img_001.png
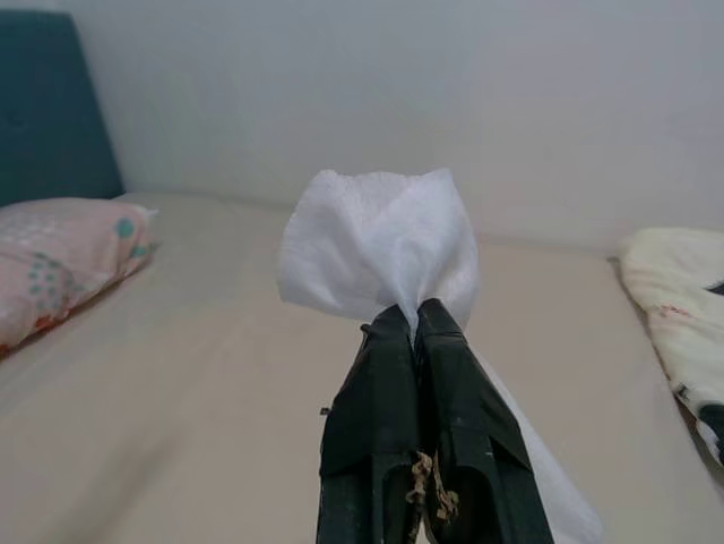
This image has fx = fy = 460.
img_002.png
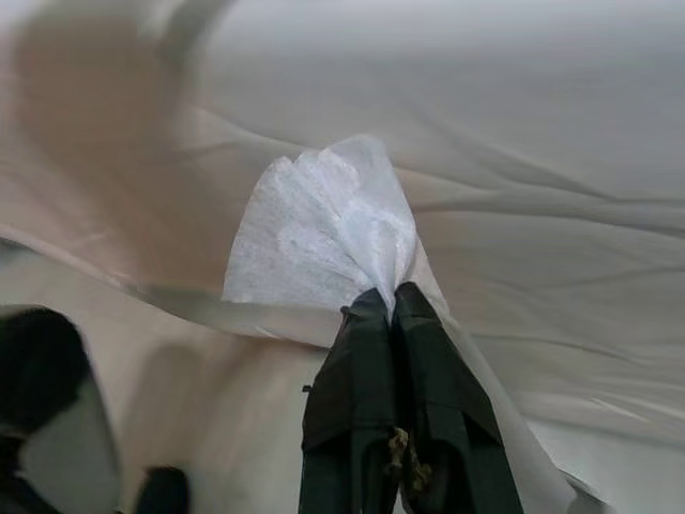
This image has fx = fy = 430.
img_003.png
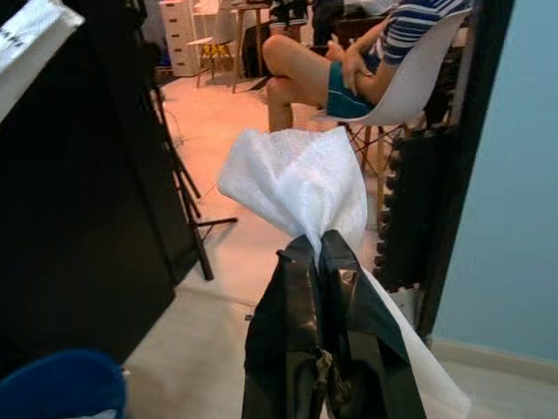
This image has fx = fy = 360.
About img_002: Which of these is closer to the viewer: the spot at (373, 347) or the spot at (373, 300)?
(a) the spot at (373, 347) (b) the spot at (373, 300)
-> a
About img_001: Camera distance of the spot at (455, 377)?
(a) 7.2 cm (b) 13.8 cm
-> a
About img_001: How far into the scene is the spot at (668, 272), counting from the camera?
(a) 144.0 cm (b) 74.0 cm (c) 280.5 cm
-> b
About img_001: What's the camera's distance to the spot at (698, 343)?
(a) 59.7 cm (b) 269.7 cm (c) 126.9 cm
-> a
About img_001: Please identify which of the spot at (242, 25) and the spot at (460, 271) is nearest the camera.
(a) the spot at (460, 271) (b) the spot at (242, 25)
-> a
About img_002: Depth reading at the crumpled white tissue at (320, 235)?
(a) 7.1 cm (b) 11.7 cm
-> b
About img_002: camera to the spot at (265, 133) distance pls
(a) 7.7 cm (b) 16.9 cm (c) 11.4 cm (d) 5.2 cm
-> b
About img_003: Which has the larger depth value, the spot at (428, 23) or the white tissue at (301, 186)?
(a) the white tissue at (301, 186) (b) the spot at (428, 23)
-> b
